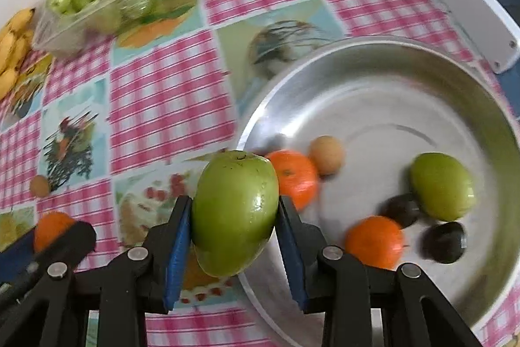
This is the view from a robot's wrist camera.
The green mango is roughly 3.4 centimetres across.
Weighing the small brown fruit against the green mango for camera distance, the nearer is the green mango.
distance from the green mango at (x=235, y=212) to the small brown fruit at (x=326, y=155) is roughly 9.2 centimetres
